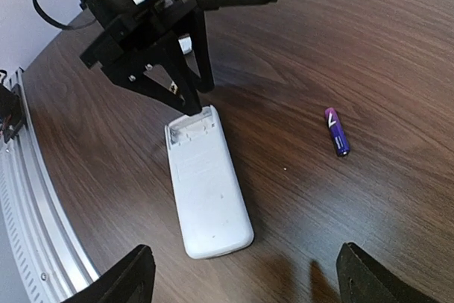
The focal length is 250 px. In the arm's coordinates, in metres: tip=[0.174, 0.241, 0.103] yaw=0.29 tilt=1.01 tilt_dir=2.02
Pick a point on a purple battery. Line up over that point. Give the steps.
Purple battery: at (337, 131)
Spot straight below the gripper: (277, 265)
Error right in the picture ≈ 0.059 m
Error up in the picture ≈ 0.100 m
Picture right, in the arm's axes = (cos(yaw), sin(yaw)) = (cos(0.29), sin(0.29)) = (0.958, 0.286)
Picture up, in the arm's axes = (-sin(yaw), cos(yaw)) = (-0.286, 0.958)
Move = error right × picture right + error up × picture up = 0.059 × (0.958, 0.286) + 0.100 × (-0.286, 0.958) = (0.028, 0.113) m
New position = tip + move = (0.174, 0.241) + (0.028, 0.113) = (0.202, 0.354) m
Distance to move = √(0.028² + 0.113²) = 0.116 m
Lined up before the move (within 0.02 m)? 0.116 ≥ 0.02, so no
